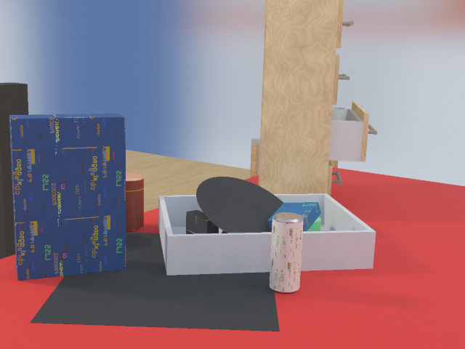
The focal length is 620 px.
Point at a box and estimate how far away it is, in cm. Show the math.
Pixel: (68, 193)
Edges: (67, 114), (70, 275)
Size in the image = sqrt((70 - 67)^2 + (275 - 114)^2) = 161 px
Real size ≈ 29.1 cm
Depth = focal length * real size / size in the image = 620 * 29.1 / 161 = 112.1 cm
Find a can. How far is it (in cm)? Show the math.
Pixel: (285, 252)
Edges: (283, 293), (288, 212)
Size in the image = sqrt((288 - 283)^2 + (293 - 212)^2) = 81 px
Real size ≈ 13.9 cm
Depth = focal length * real size / size in the image = 620 * 13.9 / 81 = 106.4 cm
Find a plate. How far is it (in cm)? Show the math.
Pixel: (237, 204)
Edges: (196, 189), (267, 220)
Size in the image = sqrt((267 - 196)^2 + (220 - 189)^2) = 77 px
Real size ≈ 16.3 cm
Depth = focal length * real size / size in the image = 620 * 16.3 / 77 = 131.2 cm
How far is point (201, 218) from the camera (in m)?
1.24
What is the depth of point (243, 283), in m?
1.11
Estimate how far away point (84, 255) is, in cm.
112.5
